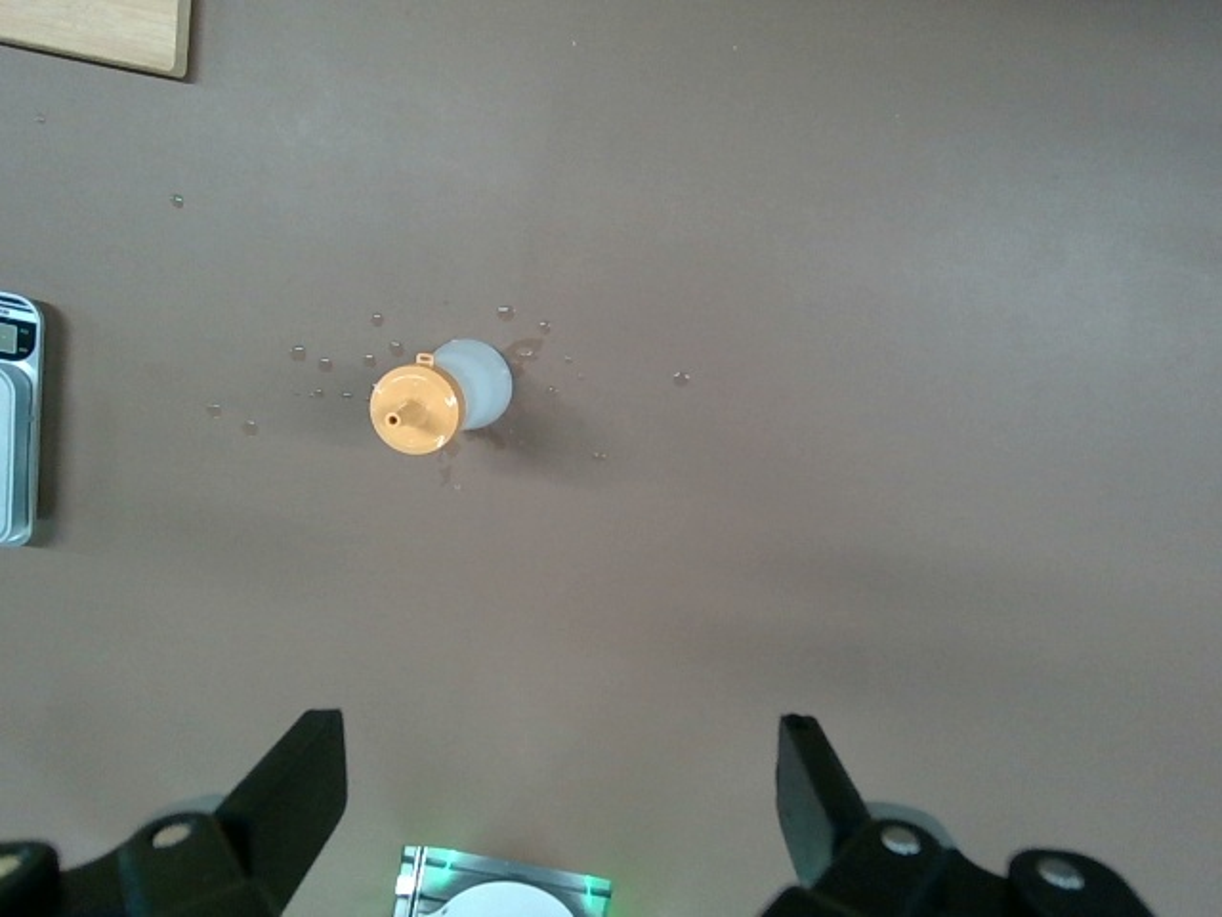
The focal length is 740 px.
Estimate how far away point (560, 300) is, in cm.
57.5
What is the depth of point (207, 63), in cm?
54.1
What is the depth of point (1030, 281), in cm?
57.0
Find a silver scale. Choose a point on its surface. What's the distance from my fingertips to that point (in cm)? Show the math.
Where the fingertips would meet: at (566, 730), depth ≈ 16.4 cm
Silver scale: at (23, 325), depth ≈ 56.1 cm
Forward = object depth - fingertip depth = 56.1 - 16.4 = 39.7 cm
Right of the fingertips ≈ -44.3 cm
Down from the fingertips ≈ -16.4 cm
Total distance = √(forward² + right² + down²) = √(39.7² + (-44.3)² + (-16.4)²) = 61.7 cm
